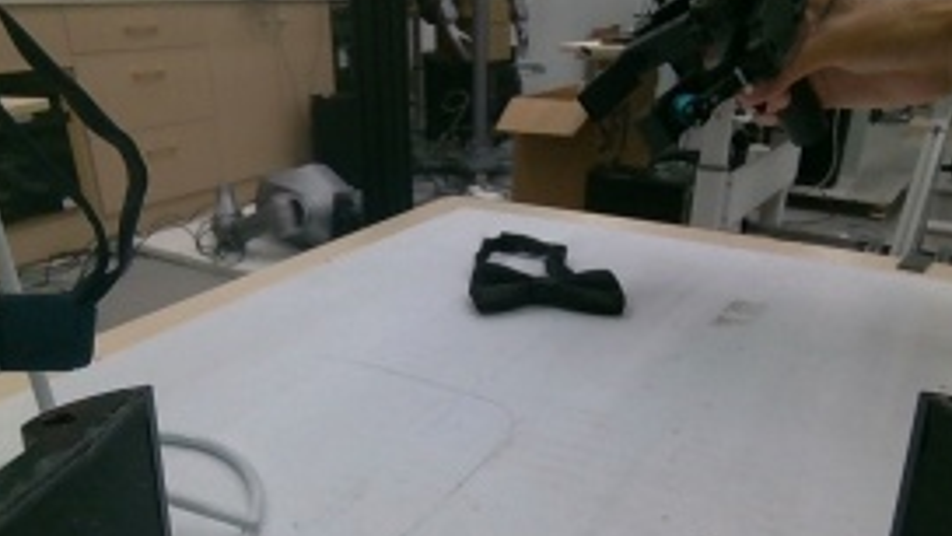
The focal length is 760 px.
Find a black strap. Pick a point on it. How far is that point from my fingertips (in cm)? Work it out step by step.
Where the fingertips would meet: at (516, 428), depth ≈ 11.4 cm
Black strap: at (582, 292), depth ≈ 48.3 cm
Forward = object depth - fingertip depth = 48.3 - 11.4 = 36.9 cm
Right of the fingertips ≈ 7.3 cm
Down from the fingertips ≈ -6.2 cm
Distance = √(forward² + right² + down²) = √(36.9² + 7.3² + (-6.2)²) = 38.1 cm
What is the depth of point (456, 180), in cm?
349.1
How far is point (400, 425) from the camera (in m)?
0.36
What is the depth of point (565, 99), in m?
2.33
